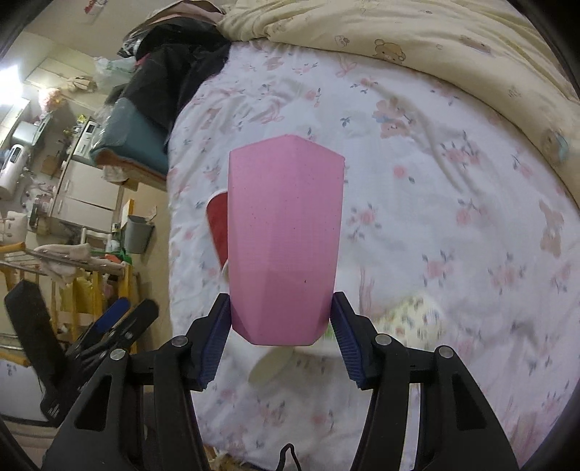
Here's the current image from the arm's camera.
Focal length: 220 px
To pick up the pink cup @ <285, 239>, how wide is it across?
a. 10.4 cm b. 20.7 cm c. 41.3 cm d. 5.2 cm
d. 5.2 cm
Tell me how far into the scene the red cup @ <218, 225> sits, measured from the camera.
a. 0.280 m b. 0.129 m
a. 0.280 m
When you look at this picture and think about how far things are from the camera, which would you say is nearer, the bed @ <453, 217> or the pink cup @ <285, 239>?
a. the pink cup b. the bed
a. the pink cup
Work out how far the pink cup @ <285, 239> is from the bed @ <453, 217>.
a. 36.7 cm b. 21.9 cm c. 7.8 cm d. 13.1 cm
b. 21.9 cm
